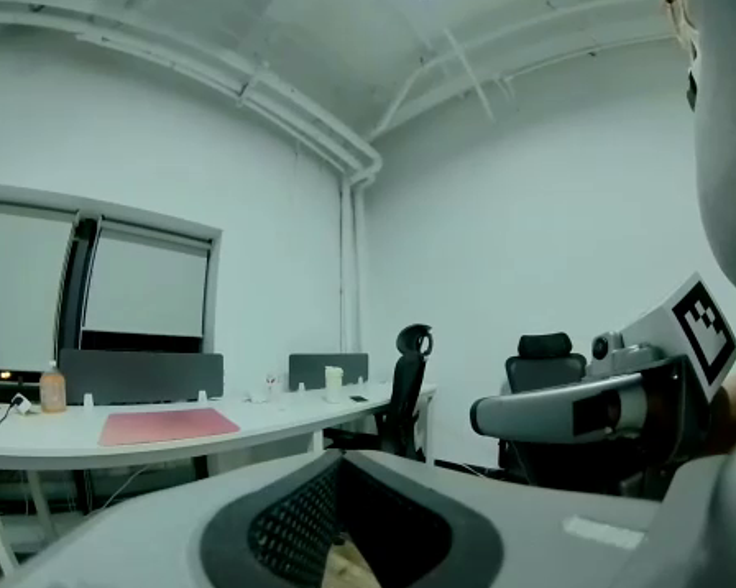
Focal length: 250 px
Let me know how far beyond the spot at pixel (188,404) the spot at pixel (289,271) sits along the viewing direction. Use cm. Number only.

83

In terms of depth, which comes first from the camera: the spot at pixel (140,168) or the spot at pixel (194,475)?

spot at pixel (140,168)

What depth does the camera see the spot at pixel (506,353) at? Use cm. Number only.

156

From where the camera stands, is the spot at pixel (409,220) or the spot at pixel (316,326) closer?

spot at pixel (316,326)

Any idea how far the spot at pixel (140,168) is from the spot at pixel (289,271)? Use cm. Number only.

116

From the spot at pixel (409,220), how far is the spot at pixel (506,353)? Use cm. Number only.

135

